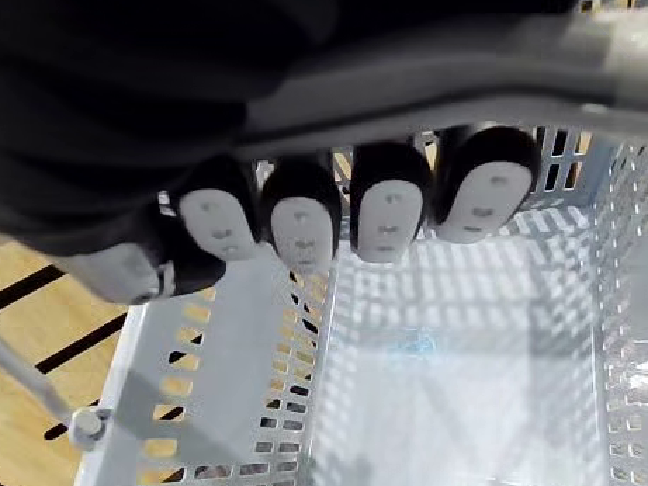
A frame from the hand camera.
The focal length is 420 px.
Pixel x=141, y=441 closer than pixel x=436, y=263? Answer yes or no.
yes
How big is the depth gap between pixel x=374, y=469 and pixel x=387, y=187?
~22.1 centimeters
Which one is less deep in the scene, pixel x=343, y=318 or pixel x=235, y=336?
pixel x=235, y=336
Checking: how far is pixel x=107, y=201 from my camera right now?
~6.9 centimeters
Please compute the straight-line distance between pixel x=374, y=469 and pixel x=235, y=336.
~14.9 centimeters
